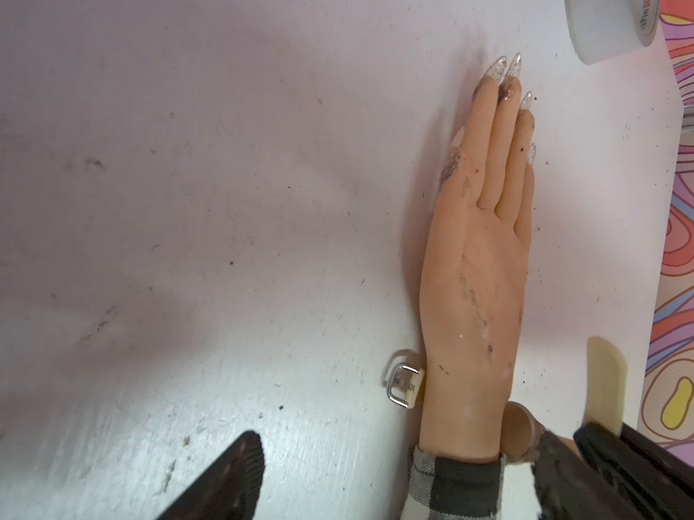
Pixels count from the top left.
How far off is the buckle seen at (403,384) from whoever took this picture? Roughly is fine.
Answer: 18 cm
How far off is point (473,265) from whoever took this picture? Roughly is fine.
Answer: 17 cm
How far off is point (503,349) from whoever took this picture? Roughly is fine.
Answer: 17 cm
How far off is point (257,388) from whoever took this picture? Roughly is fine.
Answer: 14 cm
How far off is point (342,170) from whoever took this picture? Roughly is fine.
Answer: 15 cm
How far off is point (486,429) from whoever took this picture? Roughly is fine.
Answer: 17 cm
